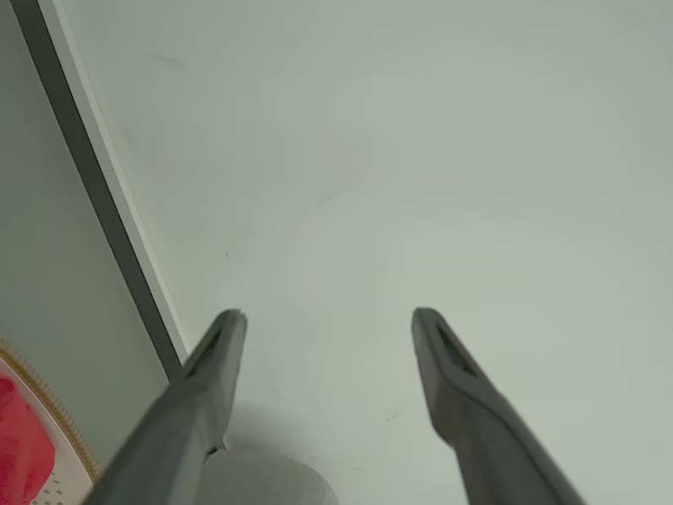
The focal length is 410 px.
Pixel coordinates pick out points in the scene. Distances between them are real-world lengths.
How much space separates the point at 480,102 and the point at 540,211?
6.56 inches

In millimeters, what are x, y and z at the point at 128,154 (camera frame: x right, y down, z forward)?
(-305, -145, 601)

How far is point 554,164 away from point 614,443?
0.53 m

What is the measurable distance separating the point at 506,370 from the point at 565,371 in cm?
9.3

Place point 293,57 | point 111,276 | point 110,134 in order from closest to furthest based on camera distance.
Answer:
point 293,57
point 110,134
point 111,276

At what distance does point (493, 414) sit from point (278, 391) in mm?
748

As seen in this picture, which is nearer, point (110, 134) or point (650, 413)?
point (110, 134)

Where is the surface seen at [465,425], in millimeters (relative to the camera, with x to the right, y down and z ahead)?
(24, 32, 74)

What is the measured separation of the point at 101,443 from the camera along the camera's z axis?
59.4 centimetres

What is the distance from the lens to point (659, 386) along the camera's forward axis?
653 mm

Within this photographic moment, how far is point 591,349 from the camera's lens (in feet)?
2.11

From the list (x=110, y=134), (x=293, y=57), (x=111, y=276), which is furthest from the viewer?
(x=111, y=276)

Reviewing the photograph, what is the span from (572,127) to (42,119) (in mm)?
696

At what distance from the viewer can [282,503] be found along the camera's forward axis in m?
0.61

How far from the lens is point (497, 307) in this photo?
63.1 centimetres

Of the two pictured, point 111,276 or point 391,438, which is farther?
point 391,438

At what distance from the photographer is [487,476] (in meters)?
0.07

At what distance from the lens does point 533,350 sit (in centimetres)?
65.7

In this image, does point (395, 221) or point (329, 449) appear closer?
point (395, 221)

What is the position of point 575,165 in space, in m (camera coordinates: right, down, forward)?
(0.300, -0.108, 0.535)

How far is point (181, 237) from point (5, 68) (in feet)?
1.01

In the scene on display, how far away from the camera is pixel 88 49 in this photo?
1.786 feet

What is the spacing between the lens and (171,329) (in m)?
0.72
